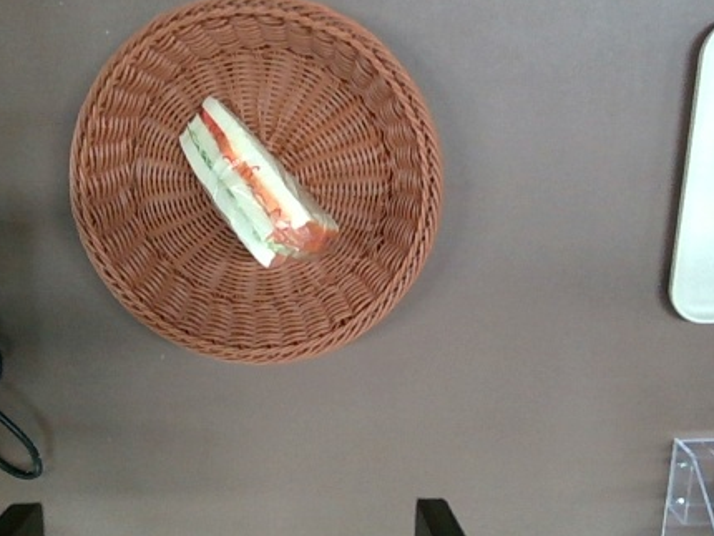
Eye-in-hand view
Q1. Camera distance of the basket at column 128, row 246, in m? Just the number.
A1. 0.53

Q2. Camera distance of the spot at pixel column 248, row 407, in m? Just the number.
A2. 0.61

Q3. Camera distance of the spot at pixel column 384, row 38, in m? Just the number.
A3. 0.53

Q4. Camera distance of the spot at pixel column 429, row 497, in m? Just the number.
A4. 0.65

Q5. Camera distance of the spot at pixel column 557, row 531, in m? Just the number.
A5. 0.66

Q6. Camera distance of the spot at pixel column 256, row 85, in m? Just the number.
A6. 0.52

